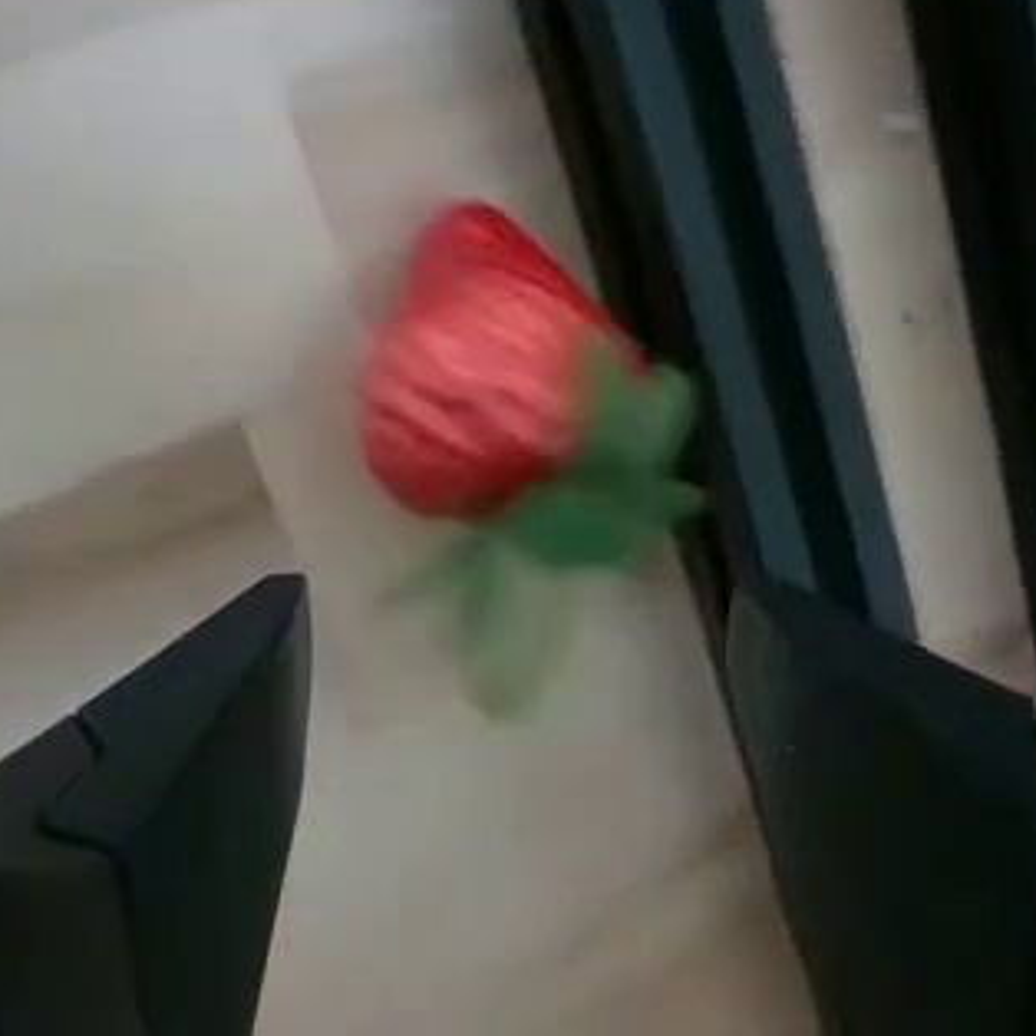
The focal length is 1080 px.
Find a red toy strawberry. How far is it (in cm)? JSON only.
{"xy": [529, 423], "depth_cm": 11.8}
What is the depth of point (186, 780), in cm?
6.6
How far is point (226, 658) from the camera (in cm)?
8.5
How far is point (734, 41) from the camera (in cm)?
11.4
